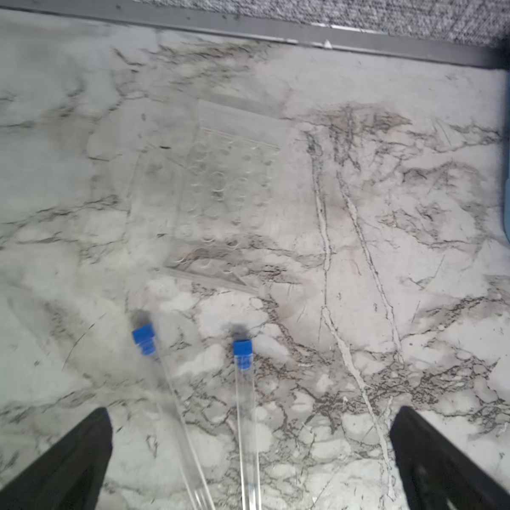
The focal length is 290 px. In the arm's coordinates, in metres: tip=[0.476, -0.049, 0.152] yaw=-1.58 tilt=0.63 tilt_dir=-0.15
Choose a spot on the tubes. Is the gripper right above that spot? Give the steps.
Tubes: at (242, 349)
Going straight down, the gripper lands at: (229, 356)
Gap right in the image ~ 0.010 m
Gap up in the image ~ 0.007 m
Image right, in the arm's axes = (cos(yaw), sin(yaw)) = (cos(-1.58), sin(-1.58)) = (-0.009, -1.000)
Image up, in the arm's axes = (-sin(yaw), cos(yaw)) = (1.000, -0.009)
Move = gap right * image right + gap up * image up = 0.010 * (-0.009, -1.000) + 0.007 * (1.000, -0.009) = (0.007, -0.010) m
Target = tip + move = (0.476, -0.049) + (0.007, -0.010) = (0.483, -0.059) m
Distance to move = sqrt(0.007**2 + (-0.010)**2) = 0.012 m
Lined up (within 0.02 m)? 0.012 < 0.02, so yes
